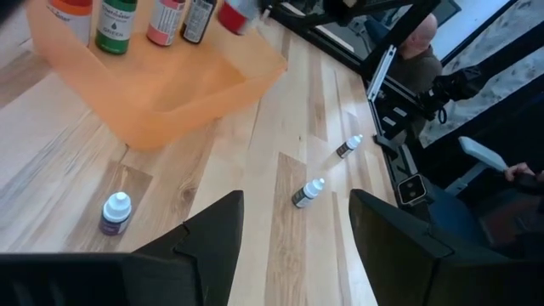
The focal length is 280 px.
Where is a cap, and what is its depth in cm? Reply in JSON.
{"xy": [117, 207], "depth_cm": 19.4}
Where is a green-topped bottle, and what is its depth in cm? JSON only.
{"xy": [116, 17], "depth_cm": 29.5}
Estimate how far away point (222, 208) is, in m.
0.087
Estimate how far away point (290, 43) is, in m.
0.650
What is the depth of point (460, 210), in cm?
131.2
